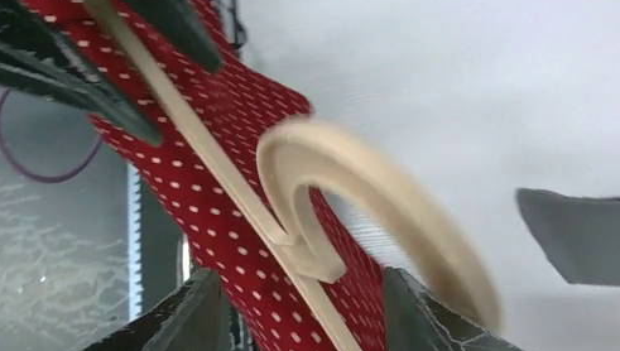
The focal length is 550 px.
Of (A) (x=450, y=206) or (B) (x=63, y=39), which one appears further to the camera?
(A) (x=450, y=206)

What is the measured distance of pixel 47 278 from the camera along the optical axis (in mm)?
576

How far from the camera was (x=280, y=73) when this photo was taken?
60.3cm

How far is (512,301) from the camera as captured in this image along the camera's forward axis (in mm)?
481

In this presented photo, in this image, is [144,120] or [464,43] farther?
[464,43]

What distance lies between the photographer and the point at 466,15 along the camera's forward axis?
1.910 ft

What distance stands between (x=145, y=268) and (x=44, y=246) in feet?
0.41

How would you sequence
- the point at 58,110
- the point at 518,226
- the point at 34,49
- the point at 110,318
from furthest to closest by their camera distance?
the point at 58,110
the point at 110,318
the point at 518,226
the point at 34,49

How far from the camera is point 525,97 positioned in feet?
1.77

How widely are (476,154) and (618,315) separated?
18.8 cm

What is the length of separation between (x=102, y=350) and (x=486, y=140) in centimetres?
49.5

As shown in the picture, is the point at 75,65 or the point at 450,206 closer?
the point at 75,65

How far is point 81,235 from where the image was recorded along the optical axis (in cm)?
58.6

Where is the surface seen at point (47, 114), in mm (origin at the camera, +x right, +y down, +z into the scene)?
(-311, -72, 650)

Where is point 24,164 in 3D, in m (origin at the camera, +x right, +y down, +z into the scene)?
(-0.332, -0.012, 0.632)

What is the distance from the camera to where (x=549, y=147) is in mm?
520

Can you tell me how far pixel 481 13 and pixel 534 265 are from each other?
0.27 meters

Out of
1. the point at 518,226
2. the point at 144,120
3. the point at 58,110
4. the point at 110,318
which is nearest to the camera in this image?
the point at 144,120

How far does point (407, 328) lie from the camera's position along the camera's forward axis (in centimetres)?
11.1

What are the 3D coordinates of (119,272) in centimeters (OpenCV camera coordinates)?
(-19.9, 10.1, 56.2)

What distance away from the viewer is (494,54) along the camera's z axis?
56.1cm

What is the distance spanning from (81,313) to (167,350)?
0.53 meters

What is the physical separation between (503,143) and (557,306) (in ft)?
0.52
